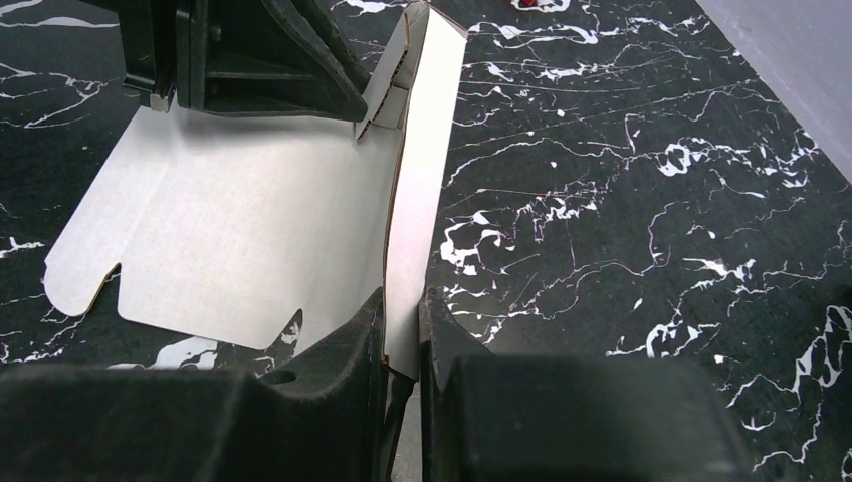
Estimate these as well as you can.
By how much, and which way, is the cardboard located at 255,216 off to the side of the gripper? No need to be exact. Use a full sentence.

Seen from the wrist camera, the cardboard located at 255,216 is offset from the fingertips by 7 cm left.

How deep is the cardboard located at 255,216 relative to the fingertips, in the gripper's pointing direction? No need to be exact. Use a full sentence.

Ignoring sideways offset, the cardboard located at 255,216 is ahead of the fingertips along the approach axis by 7 cm.

